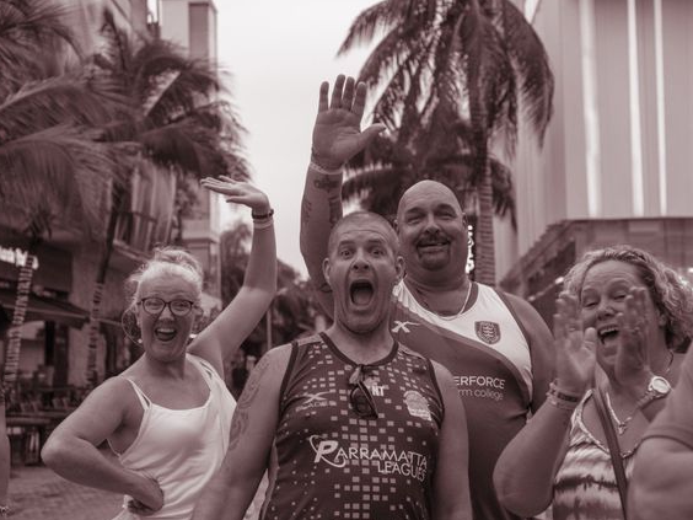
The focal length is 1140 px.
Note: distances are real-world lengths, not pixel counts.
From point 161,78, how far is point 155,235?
14.3 meters

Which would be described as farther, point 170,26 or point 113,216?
point 170,26

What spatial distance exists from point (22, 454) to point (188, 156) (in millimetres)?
8374

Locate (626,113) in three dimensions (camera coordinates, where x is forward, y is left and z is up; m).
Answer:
(30.79, -7.51, 3.93)

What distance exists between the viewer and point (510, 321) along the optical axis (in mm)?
4045

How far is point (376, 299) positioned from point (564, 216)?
28591mm

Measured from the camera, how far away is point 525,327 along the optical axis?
4061mm

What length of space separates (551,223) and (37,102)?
63.0 ft

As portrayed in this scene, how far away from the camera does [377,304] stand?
328cm

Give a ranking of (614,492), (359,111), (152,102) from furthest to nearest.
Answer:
(152,102) > (359,111) > (614,492)

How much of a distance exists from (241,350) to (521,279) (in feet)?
46.7

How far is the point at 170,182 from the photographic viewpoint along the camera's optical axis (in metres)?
37.2

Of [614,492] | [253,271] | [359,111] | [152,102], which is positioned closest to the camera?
[614,492]

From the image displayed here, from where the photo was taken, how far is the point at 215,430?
4225mm

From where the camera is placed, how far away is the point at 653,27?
30791mm

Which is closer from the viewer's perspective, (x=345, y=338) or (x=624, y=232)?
(x=345, y=338)

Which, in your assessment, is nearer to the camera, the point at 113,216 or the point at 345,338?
the point at 345,338

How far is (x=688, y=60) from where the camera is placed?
100 feet

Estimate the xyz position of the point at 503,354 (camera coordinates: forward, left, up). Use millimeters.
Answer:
(3916, -537, -324)

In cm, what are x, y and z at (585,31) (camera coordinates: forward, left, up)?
(3122, -651, 622)

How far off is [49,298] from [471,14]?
12608mm

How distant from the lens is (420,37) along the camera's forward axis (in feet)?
91.3

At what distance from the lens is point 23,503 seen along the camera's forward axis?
15.2 metres
